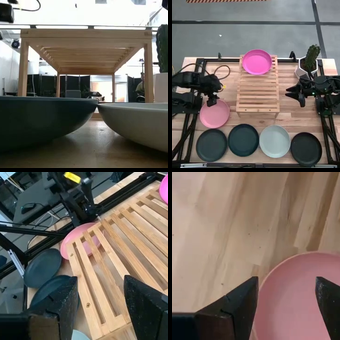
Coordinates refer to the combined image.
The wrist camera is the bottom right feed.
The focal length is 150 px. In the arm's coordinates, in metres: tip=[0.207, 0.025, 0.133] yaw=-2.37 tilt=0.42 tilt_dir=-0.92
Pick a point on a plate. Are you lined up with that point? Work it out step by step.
Plate: pixel (312, 265)
Where the gripper would land: (277, 274)
Offset right in the picture ≈ 0.062 m
Offset up in the picture ≈ 0.015 m
Picture right, in the arm's axes = (cos(yaw), sin(yaw)) = (cos(-2.37), sin(-2.37)) = (-0.717, -0.697)
Picture up, in the arm's axes = (-sin(yaw), cos(yaw)) = (0.697, -0.717)
Move = offset right · picture right + offset up · picture up = 0.062 · (-0.717, -0.697) + 0.015 · (0.697, -0.717) = (-0.034, -0.054) m
Target = tip + move = (0.207, 0.025) + (-0.034, -0.054) = (0.173, -0.029) m
Length of the move = √((-0.034)² + (-0.054)²) = 0.064 m
Lined up (within 0.02 m)? 0.064 ≥ 0.02, so no
